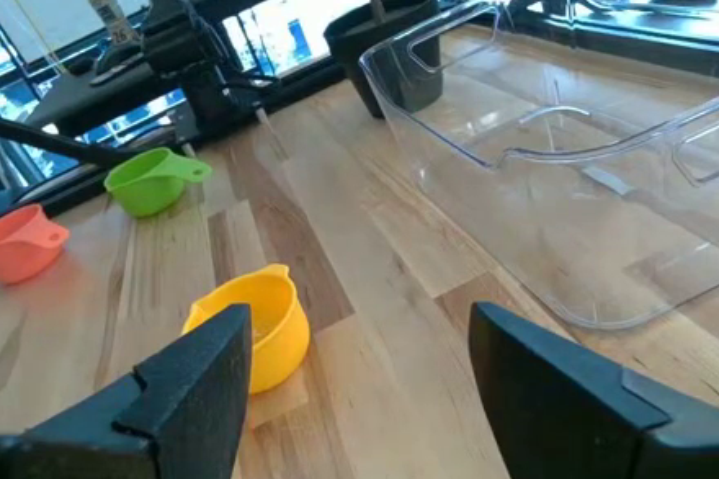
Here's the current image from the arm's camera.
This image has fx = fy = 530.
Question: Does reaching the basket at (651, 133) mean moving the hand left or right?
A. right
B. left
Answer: A.

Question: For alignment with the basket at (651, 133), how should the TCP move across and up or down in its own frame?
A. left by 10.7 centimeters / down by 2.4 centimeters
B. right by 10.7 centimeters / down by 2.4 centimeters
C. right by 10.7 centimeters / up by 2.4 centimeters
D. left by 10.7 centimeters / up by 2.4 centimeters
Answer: C.

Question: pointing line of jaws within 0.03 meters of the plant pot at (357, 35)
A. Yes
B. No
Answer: B.

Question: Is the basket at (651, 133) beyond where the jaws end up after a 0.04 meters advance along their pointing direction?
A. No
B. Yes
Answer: B.

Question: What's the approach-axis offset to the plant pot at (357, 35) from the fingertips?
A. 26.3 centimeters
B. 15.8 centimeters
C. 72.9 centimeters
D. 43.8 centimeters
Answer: D.

